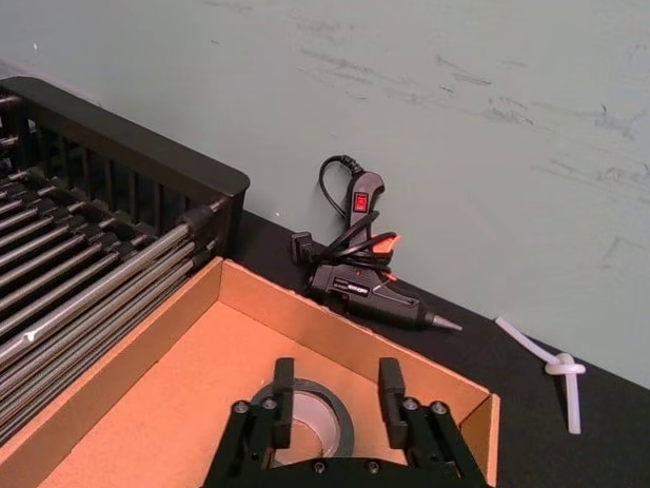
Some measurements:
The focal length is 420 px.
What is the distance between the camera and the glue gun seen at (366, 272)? About 318 millimetres.
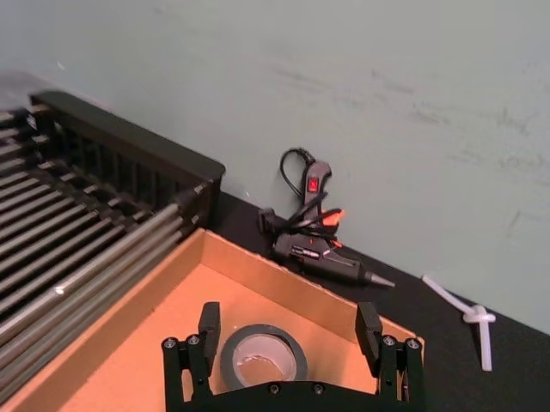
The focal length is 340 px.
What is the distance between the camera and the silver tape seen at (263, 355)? About 252 millimetres.
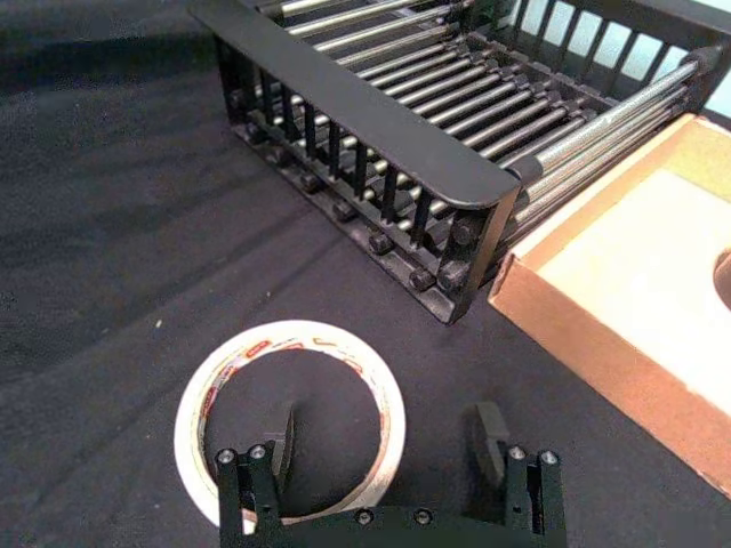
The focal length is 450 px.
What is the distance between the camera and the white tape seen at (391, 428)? About 182 millimetres.
